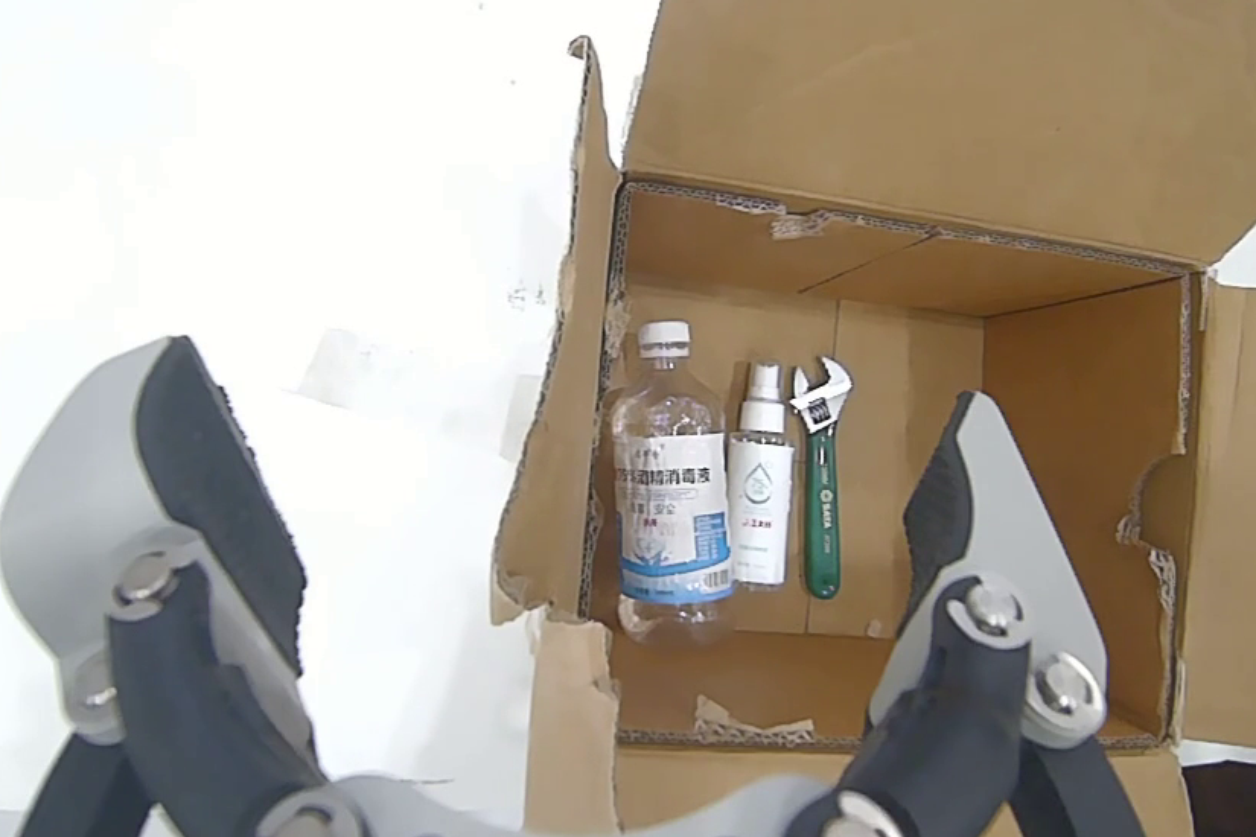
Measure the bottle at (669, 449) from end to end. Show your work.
Real size ≈ 17.9 cm
Opposite edges: (664, 321), (677, 636)
Size in pixels = √((677 - 664)² + (636 - 321)²) = 315 px
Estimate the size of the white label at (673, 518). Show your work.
Real size ≈ 8.9 cm
Opposite edges: (669, 437), (678, 603)
Size in pixels = √((678 - 669)² + (603 - 437)²) = 166 px
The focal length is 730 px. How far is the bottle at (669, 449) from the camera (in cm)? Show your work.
Depth = focal length · real size / size in pixels = 730 · 17.9 / 315 = 41.5 cm
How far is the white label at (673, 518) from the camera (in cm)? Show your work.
Depth = focal length · real size / size in pixels = 730 · 8.9 / 166 = 39.1 cm
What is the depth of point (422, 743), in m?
0.430
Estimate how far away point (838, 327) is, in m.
0.485
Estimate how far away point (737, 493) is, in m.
0.436
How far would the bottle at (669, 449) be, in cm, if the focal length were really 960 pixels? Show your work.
Depth = focal length · real size / size in pixels = 960 · 17.9 / 315 = 54.6 cm
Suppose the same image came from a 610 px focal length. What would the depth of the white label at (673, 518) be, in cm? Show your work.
Depth = focal length · real size / size in pixels = 610 · 8.9 / 166 = 32.7 cm
